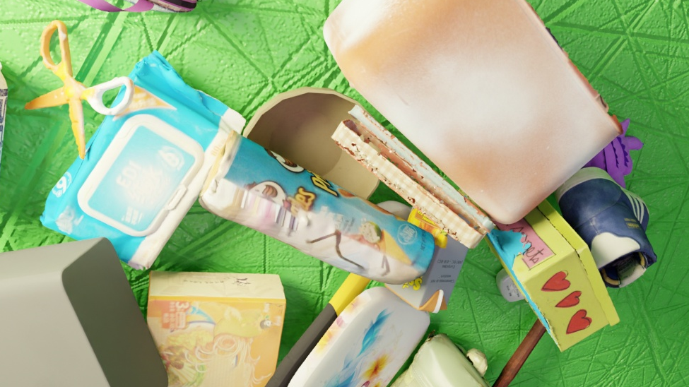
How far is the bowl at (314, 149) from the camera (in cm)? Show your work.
Edges: (251, 118), (379, 183)
Real span across the view ≈ 15.3 cm
Apparent span = √((379 - 251)² + (183 - 118)²) = 144 px
Focal length ≈ 650 px
Depth = focal length · real span / apparent span = 650 · 15.3 / 144 = 69.1 cm
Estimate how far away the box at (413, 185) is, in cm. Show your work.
Edges: (343, 120), (480, 240)
Real span across the view ≈ 18.1 cm
Apparent span = √((480 - 343)² + (240 - 120)²) = 182 px
Depth = focal length · real span / apparent span = 650 · 18.1 / 182 = 64.6 cm
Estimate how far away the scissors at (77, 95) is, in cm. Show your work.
Edges: (41, 35), (127, 107)
Real span across the view ≈ 10.2 cm
Apparent span = √((127 - 41)² + (107 - 35)²) = 112 px
Depth = focal length · real span / apparent span = 650 · 10.2 / 112 = 59.2 cm
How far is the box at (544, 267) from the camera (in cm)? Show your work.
Edges: (521, 219), (593, 333)
Real span across the view ≈ 15.4 cm
Apparent span = √((593 - 521)² + (333 - 219)²) = 135 px
Depth = focal length · real span / apparent span = 650 · 15.4 / 135 = 74.1 cm
